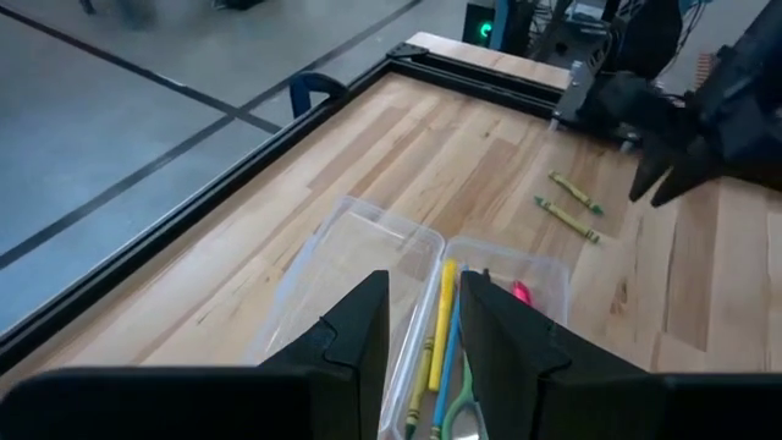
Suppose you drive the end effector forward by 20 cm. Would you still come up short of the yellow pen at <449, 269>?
Yes
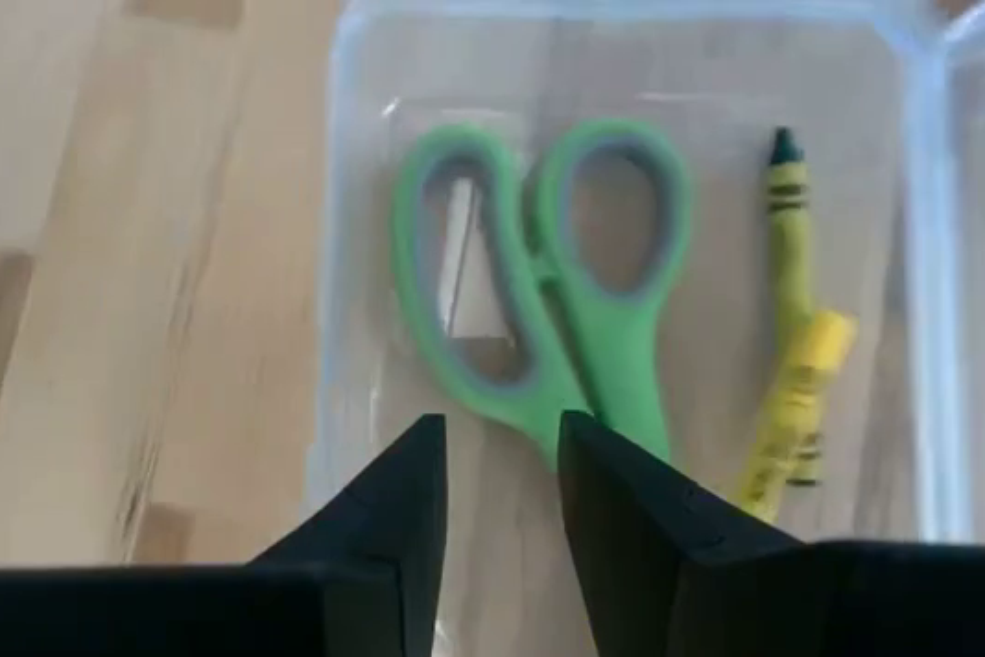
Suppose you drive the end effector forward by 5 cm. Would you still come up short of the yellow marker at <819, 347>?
No
